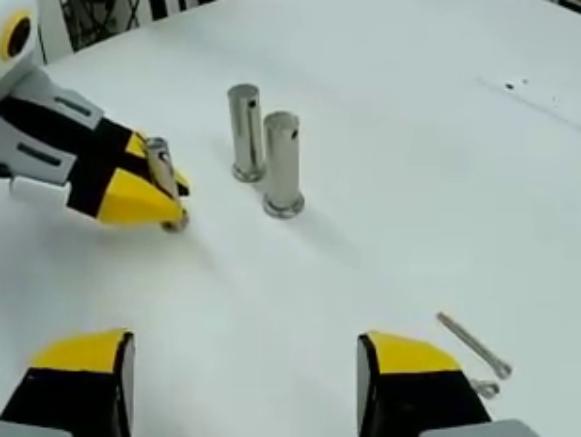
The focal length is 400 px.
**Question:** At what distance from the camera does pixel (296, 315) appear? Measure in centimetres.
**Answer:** about 20.3cm

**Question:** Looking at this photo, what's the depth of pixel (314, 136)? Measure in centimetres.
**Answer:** about 31.3cm

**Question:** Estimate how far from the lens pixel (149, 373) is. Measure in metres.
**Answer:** about 0.177m

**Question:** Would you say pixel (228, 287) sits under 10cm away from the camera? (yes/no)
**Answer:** no

